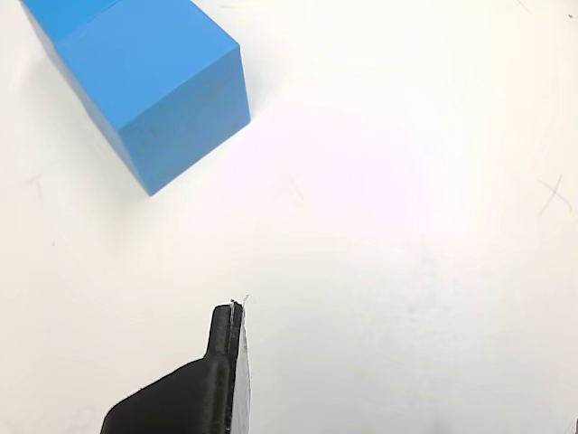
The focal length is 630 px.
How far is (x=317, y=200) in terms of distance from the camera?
0.232 metres

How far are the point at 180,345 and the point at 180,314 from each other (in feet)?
0.038

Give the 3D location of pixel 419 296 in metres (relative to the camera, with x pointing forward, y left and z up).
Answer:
(0.217, -0.040, -0.027)

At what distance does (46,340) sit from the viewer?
211 mm

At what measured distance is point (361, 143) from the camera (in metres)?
0.241

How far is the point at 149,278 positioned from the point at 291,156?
0.071m

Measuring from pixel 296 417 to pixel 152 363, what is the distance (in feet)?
0.177

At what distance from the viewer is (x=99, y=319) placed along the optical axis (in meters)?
0.215

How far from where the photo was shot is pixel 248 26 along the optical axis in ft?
0.862

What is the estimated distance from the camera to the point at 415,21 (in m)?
0.264

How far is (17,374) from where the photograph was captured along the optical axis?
0.205 m

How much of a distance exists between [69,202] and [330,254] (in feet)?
0.344

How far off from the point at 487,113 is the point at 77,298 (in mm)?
180

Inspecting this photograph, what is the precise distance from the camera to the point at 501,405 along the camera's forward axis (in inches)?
7.94

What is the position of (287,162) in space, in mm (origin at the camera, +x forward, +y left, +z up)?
(238, 7, 22)

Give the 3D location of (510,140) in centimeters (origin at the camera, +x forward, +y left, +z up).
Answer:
(24.2, -8.4, 3.2)

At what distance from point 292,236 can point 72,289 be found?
0.281ft

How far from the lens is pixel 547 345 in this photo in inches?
8.24
